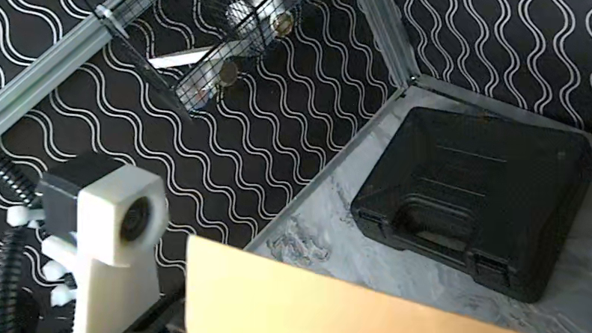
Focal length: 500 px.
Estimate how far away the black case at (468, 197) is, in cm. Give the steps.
True size ≈ 19.2 cm
Opposite edges: (441, 263), (503, 117)
Size in the image = √((503 - 441)² + (263 - 117)²) = 159 px
Depth = focal length × true size / size in the image = 500 × 19.2 / 159 = 60.4 cm
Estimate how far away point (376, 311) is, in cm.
15.9
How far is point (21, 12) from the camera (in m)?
0.566
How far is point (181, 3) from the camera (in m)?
0.656
